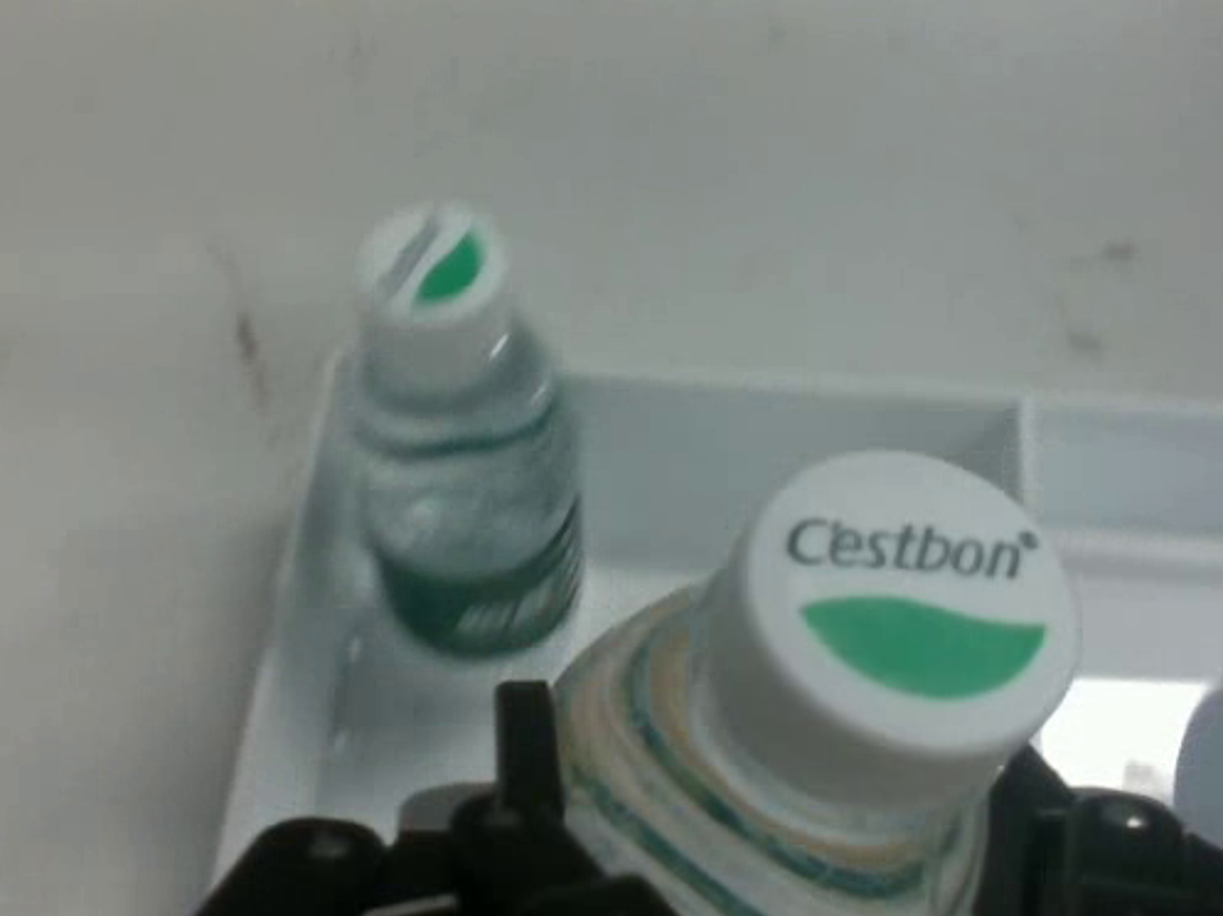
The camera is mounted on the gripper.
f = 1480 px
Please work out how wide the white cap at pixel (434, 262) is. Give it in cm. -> 2.9 cm
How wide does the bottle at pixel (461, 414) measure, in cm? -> 5.1 cm
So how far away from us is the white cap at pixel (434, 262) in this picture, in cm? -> 30.2 cm
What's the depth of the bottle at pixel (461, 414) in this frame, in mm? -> 324 mm
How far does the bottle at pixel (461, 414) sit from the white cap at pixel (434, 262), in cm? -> 3.7 cm
